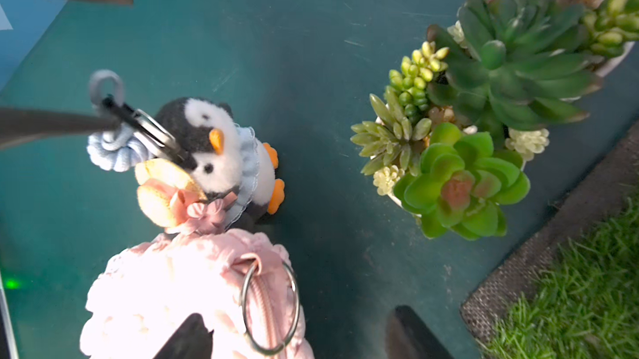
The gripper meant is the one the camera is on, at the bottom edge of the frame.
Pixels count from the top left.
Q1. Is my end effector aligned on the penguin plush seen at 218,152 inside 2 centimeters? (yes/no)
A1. No

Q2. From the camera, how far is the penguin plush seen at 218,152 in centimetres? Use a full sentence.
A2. The range from the camera to the penguin plush seen at 218,152 is 16.7 centimeters.

